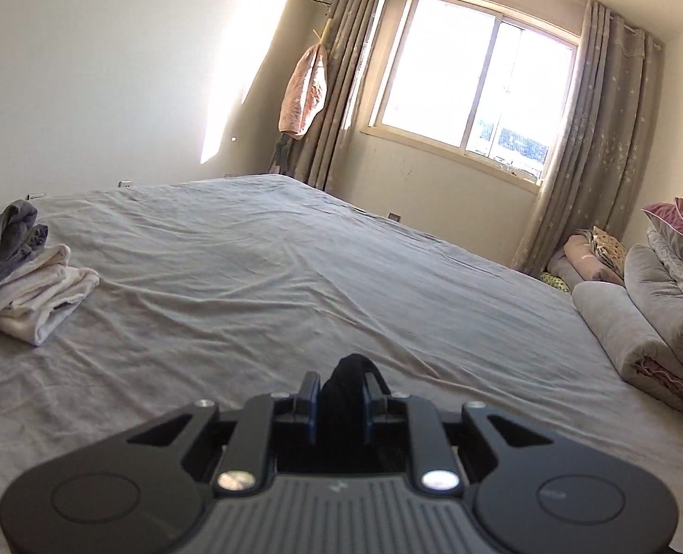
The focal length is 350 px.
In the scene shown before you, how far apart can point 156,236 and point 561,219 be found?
2.347 m

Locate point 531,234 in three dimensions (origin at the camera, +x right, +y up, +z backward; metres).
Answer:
(1.279, 0.304, -2.090)

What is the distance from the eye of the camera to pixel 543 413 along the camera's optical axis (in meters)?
0.404

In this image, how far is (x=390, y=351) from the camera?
17.87 inches

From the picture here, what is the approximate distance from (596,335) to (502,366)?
0.606 m

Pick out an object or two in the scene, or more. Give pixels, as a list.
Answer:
- window [472, 90]

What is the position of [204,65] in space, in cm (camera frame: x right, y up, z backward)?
(-74.2, 117.8, -155.2)

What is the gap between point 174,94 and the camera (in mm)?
1470

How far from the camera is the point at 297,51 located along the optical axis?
2.222 m

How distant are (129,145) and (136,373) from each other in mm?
1553

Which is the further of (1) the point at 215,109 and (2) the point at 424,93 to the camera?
(2) the point at 424,93

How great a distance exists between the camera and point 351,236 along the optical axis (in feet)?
3.299

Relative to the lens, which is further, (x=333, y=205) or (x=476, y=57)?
(x=476, y=57)

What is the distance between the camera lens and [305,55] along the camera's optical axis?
2068mm

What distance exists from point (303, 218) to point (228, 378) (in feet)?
2.578

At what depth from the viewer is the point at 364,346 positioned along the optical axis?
0.450 meters

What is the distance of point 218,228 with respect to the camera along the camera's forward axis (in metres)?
0.743

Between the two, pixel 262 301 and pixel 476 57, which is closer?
pixel 262 301
